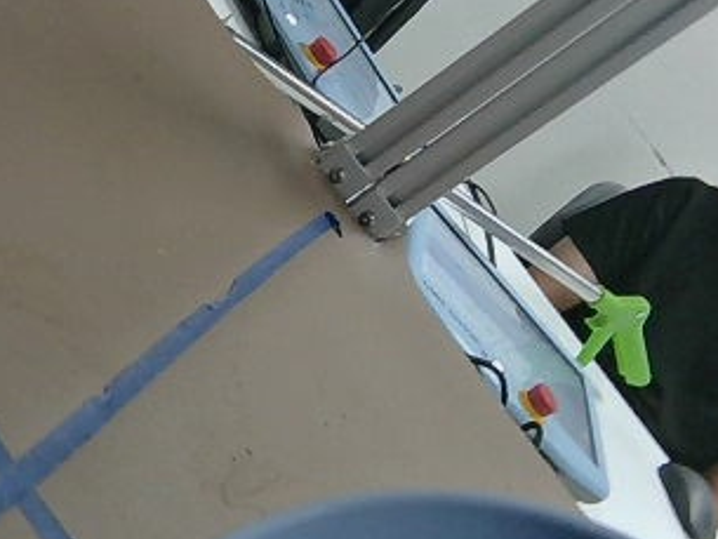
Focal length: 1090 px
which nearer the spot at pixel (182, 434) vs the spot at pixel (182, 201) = The spot at pixel (182, 434)
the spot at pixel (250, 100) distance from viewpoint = 25 inches
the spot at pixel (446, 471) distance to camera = 23 inches
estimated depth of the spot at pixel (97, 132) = 19 inches
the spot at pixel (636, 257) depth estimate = 63 inches
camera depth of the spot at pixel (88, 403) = 14 inches
